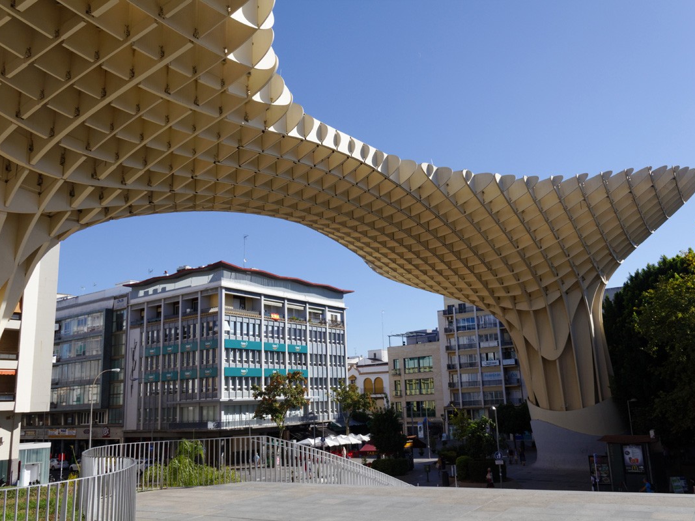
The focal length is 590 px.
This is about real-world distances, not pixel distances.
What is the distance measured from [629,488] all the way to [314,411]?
168 ft

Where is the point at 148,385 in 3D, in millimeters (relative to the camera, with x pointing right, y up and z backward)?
(-24289, -15215, -73027)

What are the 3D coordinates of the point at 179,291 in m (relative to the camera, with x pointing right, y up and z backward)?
(-20.30, -3.74, -72.29)

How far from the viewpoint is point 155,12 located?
1400cm

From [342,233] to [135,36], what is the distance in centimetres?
2468

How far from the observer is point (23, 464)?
39.7 meters

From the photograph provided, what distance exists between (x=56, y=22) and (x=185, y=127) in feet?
19.9

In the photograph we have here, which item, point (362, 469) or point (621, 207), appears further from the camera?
point (621, 207)

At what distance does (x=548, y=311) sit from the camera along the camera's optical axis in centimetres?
4245

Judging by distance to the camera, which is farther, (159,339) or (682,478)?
(159,339)

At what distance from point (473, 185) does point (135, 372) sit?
185ft

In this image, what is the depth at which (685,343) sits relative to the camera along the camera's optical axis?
2908 cm

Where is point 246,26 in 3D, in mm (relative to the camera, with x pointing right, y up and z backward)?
(-2618, 6083, -15478)

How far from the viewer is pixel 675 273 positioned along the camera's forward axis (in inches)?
1481

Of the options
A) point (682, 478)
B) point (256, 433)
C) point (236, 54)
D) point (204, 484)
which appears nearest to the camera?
point (236, 54)

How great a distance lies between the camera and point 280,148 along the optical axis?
80.9 ft

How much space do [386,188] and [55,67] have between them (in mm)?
18125

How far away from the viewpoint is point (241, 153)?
78.3 feet

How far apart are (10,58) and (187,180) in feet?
32.0

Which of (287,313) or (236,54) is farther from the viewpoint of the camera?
(287,313)

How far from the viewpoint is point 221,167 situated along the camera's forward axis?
2448 centimetres

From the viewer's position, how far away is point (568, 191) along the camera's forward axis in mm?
34708

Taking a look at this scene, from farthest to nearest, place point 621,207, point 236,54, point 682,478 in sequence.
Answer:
point 621,207
point 682,478
point 236,54
